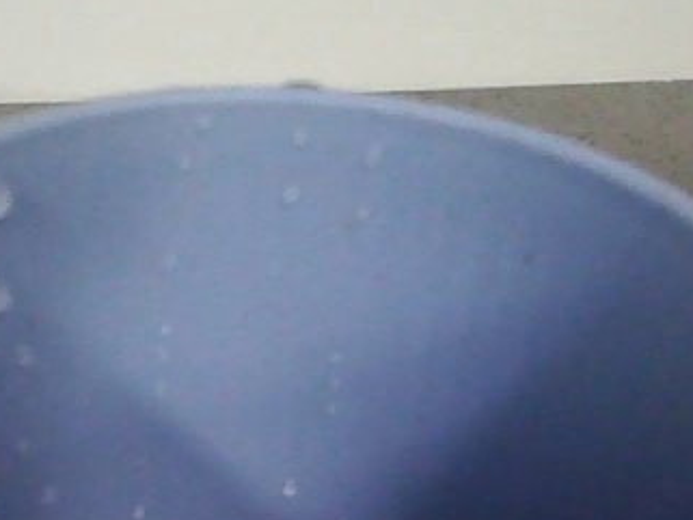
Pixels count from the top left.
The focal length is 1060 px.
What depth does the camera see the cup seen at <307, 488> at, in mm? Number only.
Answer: 132
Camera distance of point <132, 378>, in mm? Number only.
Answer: 122
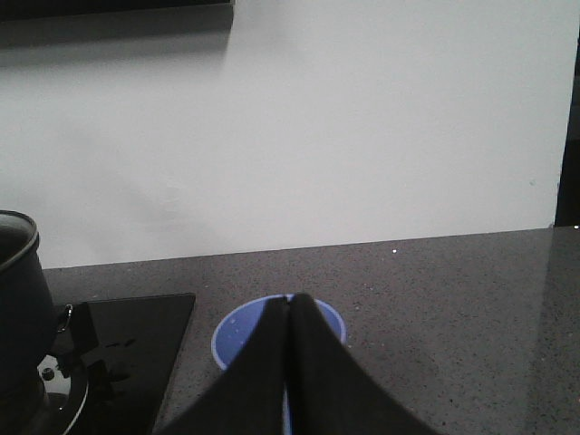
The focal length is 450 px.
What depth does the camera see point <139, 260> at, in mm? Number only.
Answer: 611
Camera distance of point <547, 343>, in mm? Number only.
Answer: 408
